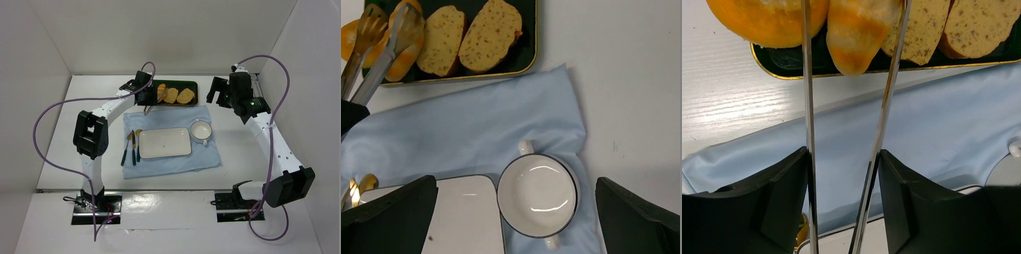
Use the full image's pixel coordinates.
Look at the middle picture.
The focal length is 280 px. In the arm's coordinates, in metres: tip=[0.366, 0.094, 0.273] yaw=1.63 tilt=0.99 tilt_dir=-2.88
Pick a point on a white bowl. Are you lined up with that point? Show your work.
White bowl: pixel (537, 195)
Going straight down, the gripper lands at: (570, 176)
Gap right in the picture ≈ -0.051 m
Gap up in the picture ≈ -0.027 m
Picture right, in the arm's axes = (cos(yaw), sin(yaw)) = (cos(1.63), sin(1.63)) = (-0.059, 0.998)
Picture up, in the arm's axes = (-sin(yaw), cos(yaw)) = (-0.998, -0.059)
Move = gap right × picture right + gap up × picture up = -0.051 × (-0.059, 0.998) + (-0.027) × (-0.998, -0.059) = (0.030, -0.049) m
Target = tip + move = (0.366, 0.094) + (0.030, -0.049) = (0.396, 0.045) m
Length of the move = √(0.030² + (-0.049)²) = 0.057 m
Lined up (within 0.02 m)? 0.057 ≥ 0.02, so no
